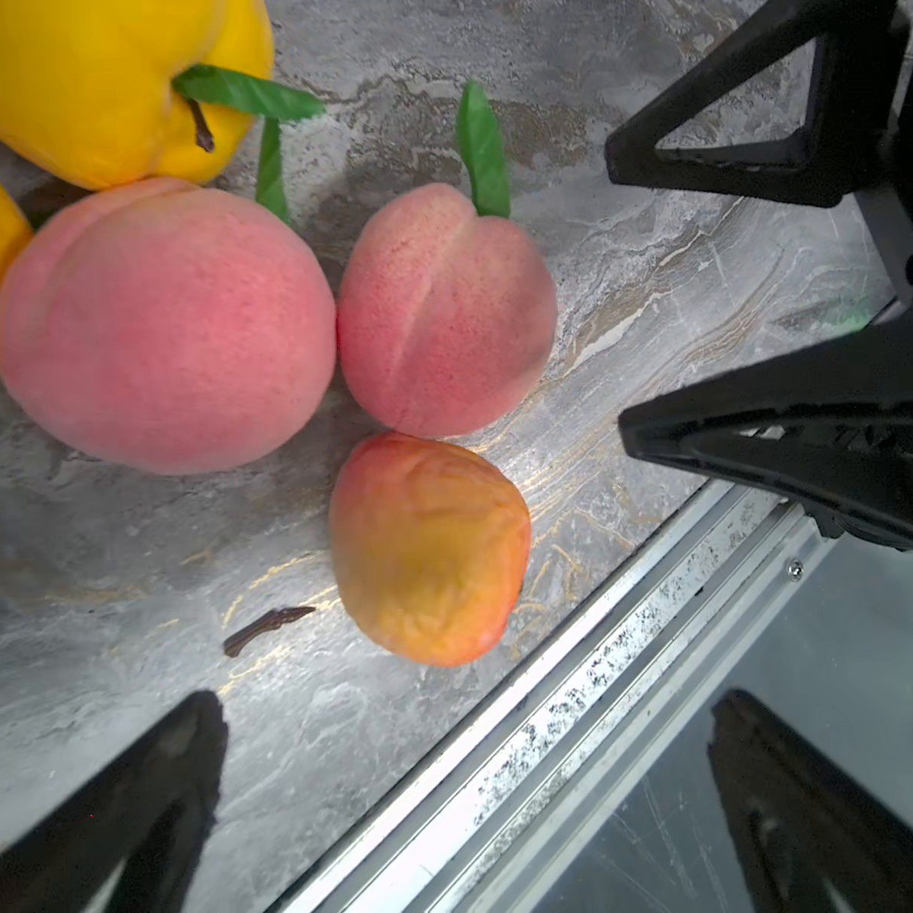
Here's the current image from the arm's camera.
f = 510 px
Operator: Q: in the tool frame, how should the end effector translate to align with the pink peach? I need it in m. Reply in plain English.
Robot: Needs 0.007 m to the left and 0.052 m up to point at the pink peach.
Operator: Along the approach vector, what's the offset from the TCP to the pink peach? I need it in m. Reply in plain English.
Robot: Still 0.082 m.
